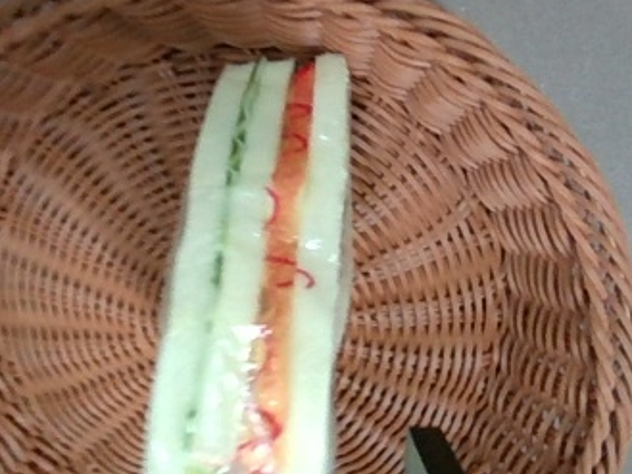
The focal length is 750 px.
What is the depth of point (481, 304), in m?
0.297
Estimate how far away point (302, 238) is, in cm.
21.3
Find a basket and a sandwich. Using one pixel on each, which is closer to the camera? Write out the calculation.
Basket: pixel (0, 250), depth ≈ 30.3 cm
Sandwich: pixel (256, 290), depth ≈ 20.7 cm
Depths: 20.7 < 30.3
Closer to the camera: sandwich
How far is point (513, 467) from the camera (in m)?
0.291
